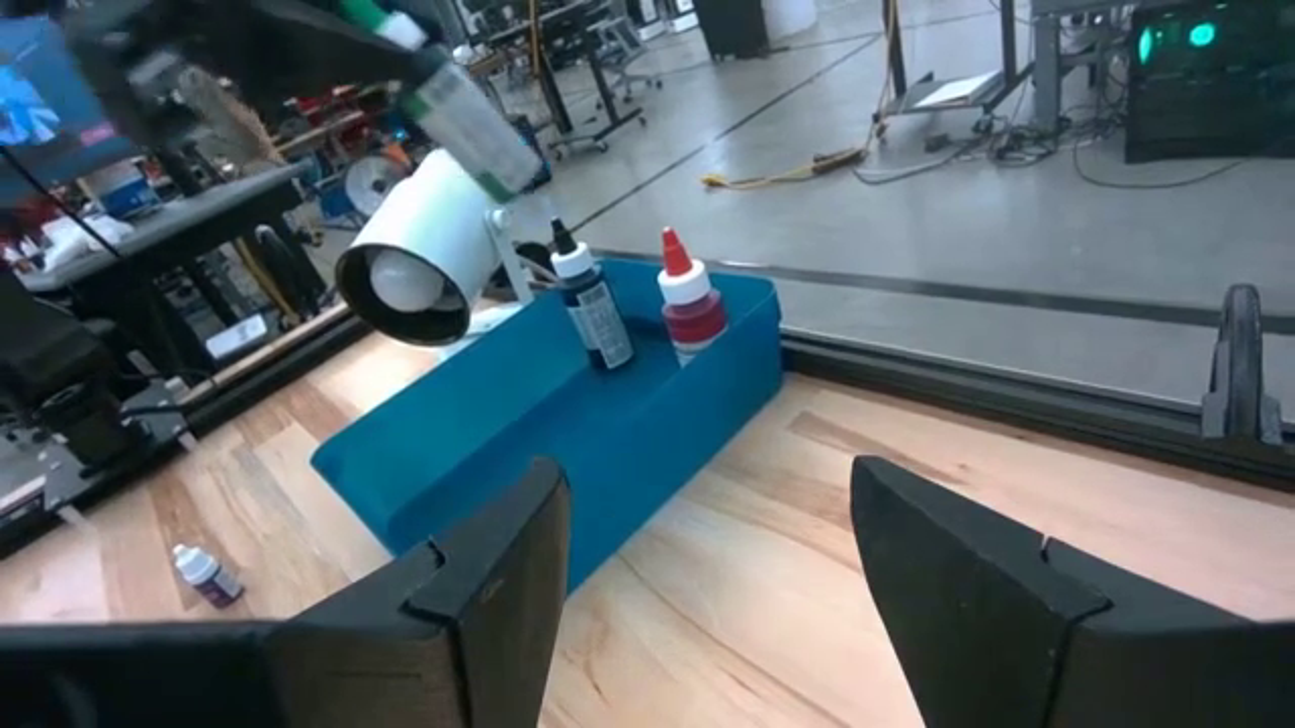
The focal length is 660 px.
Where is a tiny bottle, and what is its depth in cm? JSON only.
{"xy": [587, 294], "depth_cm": 46.7}
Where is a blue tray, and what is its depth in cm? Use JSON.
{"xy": [514, 403], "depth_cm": 48.2}
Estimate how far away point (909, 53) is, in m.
3.587
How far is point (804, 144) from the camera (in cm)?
352.4
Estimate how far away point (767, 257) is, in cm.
260.5
